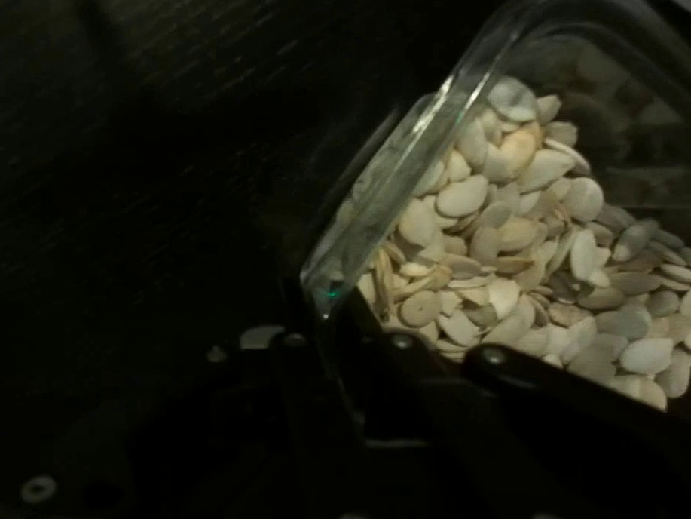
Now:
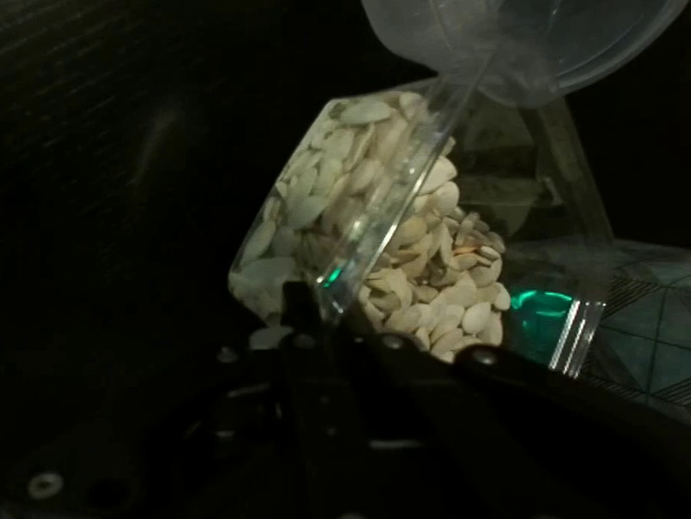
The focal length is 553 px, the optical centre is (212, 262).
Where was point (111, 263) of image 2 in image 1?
[165, 266]
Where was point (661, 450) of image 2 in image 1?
on the gripper
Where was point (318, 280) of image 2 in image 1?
moved
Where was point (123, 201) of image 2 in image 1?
[177, 192]
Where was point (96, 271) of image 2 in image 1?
[148, 275]
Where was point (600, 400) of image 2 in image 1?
on the gripper
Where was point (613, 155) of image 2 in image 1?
out of view
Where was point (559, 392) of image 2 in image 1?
on the gripper
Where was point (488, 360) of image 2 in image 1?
on the gripper
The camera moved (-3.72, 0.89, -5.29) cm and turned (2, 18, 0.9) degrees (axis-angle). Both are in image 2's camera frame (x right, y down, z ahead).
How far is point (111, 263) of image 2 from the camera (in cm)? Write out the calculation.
In image 1: (165, 266)
Lens distortion: small
Without the rotation = (165, 266) rotated by (-2, -18, -0.9) degrees = (-21, 289)
Shift in x = -21 - 111 = -132 px
Pixels from centre = -21 - 212 = -233 px
Depth = (focal length · move right - pixels from centre · move ahead) / shift = (553 · (-3.72) - (-233) · (-5.29)) / (-132) = (-2057.16 - 1232.57) / (-132) = -3289.73 / (-132) = 24.9 cm
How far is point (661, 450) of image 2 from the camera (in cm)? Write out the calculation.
In image 1: it moves with the camera, so can't triangulate
Estimated depth ≈ 9.2 cm
